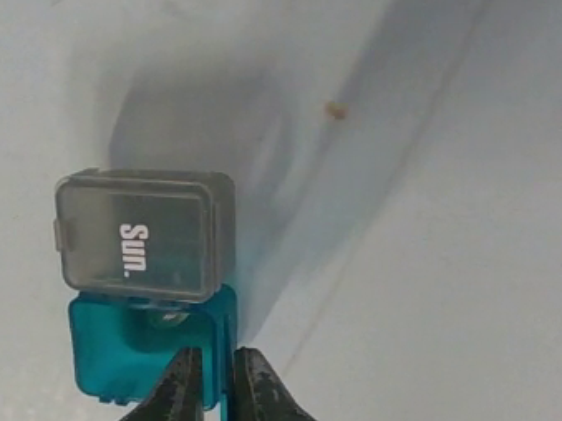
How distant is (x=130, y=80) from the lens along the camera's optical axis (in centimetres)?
17.6

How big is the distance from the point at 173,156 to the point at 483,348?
0.093 m

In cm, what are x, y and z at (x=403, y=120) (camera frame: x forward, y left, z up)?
(17.3, -2.8, 2.1)

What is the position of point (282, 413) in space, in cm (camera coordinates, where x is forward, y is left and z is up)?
(10.1, 0.0, -2.9)

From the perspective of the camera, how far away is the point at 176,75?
0.573 ft

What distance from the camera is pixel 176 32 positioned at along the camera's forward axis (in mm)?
172

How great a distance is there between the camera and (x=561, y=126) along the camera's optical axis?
170 mm

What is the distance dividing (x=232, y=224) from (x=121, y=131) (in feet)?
0.120

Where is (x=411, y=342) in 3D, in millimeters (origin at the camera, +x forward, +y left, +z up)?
(186, -34, -34)

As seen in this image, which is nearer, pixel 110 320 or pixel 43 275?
pixel 110 320

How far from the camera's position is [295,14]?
0.555 ft

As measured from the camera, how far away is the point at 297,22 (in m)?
0.170

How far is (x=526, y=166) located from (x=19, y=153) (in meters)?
0.126

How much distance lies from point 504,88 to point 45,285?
12.7 cm

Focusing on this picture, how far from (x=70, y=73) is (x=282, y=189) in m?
0.060

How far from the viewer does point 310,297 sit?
0.186 meters

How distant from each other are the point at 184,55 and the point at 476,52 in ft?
0.220

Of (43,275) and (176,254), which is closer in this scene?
(176,254)

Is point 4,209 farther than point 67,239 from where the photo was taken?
Yes

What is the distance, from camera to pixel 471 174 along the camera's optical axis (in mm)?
175

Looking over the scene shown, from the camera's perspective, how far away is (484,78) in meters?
0.169
